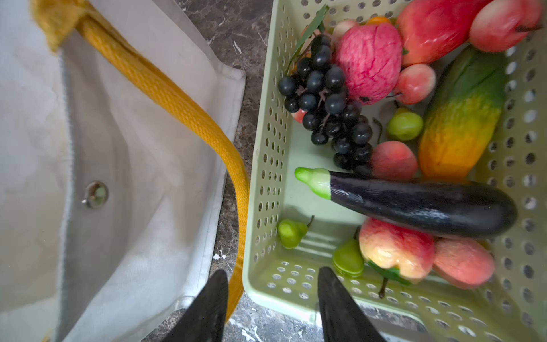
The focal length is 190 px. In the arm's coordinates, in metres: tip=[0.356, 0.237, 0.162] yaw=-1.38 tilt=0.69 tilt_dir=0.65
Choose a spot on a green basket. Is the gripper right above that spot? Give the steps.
Green basket: at (259, 148)
Spot straight below the gripper: (313, 230)
Gap right in the image ~ -0.035 m
Gap up in the image ~ 0.080 m
Image right, in the arm's axes = (cos(yaw), sin(yaw)) = (cos(-1.38), sin(-1.38)) = (0.190, -0.982)
Image up, in the arm's axes = (-sin(yaw), cos(yaw)) = (0.982, 0.190)
Move = gap right * image right + gap up * image up = -0.035 * (0.190, -0.982) + 0.080 * (0.982, 0.190) = (0.072, 0.050) m
New position = tip + move = (0.356, 0.237) + (0.072, 0.050) = (0.428, 0.287) m
Length of the move = sqrt(0.072**2 + 0.050**2) = 0.088 m
Lined up (within 0.02 m)? 0.088 >= 0.02, so no
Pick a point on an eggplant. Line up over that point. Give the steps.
Eggplant: at (415, 204)
Spot straight below the gripper: (313, 230)
Gap right in the image ~ 0.088 m
Gap up in the image ~ 0.032 m
Image right, in the arm's axes = (cos(yaw), sin(yaw)) = (cos(-1.38), sin(-1.38)) = (0.190, -0.982)
Image up, in the arm's axes = (-sin(yaw), cos(yaw)) = (0.982, 0.190)
Move = gap right * image right + gap up * image up = 0.088 * (0.190, -0.982) + 0.032 * (0.982, 0.190) = (0.048, -0.080) m
New position = tip + move = (0.356, 0.237) + (0.048, -0.080) = (0.404, 0.157) m
Length of the move = sqrt(0.048**2 + (-0.080)**2) = 0.093 m
Lined up before the move (within 0.02 m)? 0.093 >= 0.02, so no
